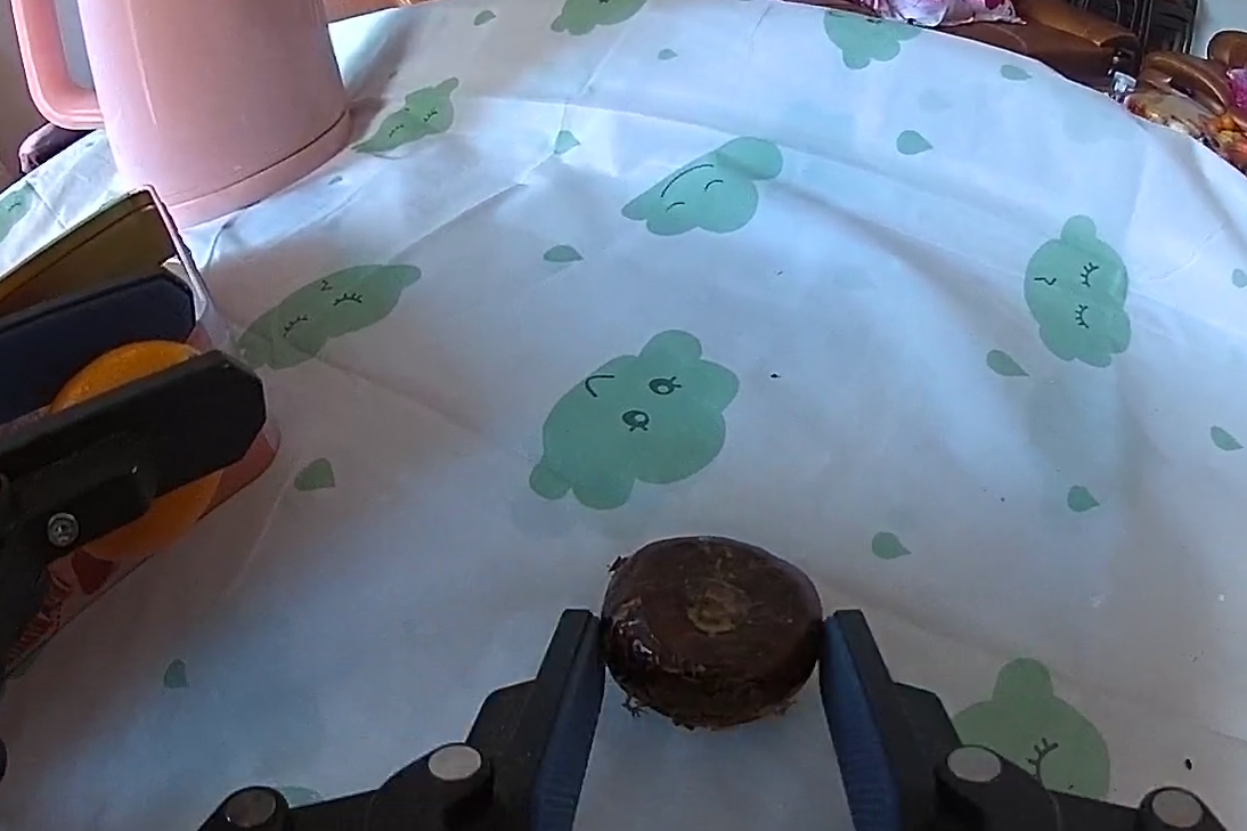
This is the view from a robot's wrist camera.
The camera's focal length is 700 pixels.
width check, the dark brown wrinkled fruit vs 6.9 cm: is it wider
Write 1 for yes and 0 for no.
0
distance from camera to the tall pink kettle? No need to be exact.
about 24 cm
